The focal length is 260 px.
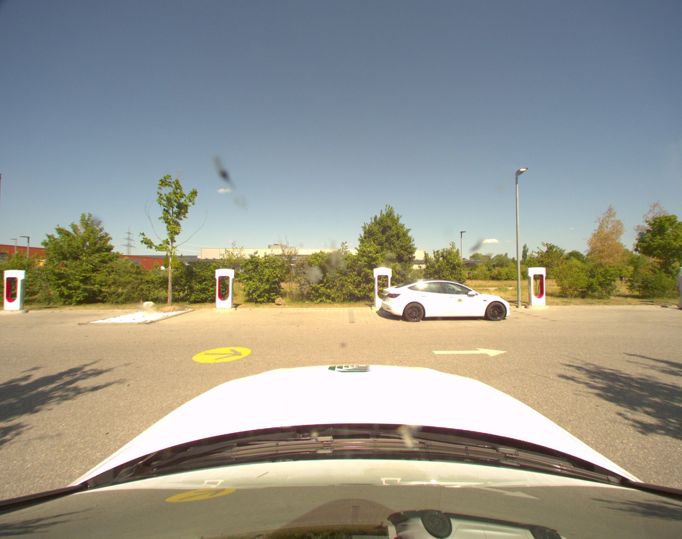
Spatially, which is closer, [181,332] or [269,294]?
[181,332]

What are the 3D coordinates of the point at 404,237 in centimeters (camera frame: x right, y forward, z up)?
(369, 1617, 188)

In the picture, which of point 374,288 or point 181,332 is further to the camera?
point 374,288

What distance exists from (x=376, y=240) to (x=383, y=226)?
0.98 metres

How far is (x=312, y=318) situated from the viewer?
31.3ft

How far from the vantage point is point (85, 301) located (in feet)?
45.8

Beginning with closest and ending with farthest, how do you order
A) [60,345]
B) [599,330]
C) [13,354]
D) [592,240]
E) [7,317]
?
1. [13,354]
2. [60,345]
3. [599,330]
4. [7,317]
5. [592,240]

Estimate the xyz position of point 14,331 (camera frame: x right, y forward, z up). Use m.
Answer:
(-9.80, 7.54, -1.85)

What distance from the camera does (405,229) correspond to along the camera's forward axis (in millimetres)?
17215

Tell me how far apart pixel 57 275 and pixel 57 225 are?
6624mm

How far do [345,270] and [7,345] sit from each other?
10.9 metres

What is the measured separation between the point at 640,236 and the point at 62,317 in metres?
35.1

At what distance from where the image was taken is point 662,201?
94.1ft

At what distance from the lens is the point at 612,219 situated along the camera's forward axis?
3061 centimetres

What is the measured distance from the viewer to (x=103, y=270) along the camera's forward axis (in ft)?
46.9

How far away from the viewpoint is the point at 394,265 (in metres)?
15.7

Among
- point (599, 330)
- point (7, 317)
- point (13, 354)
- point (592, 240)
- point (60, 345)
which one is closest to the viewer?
point (13, 354)

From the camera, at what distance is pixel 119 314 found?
1051 centimetres

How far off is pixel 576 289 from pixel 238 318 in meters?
17.0

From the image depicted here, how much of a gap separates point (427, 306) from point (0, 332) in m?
12.8

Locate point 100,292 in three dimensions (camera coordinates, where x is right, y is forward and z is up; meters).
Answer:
(-13.63, 14.20, -1.35)

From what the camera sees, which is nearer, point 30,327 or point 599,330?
point 599,330

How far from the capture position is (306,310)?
1113 cm
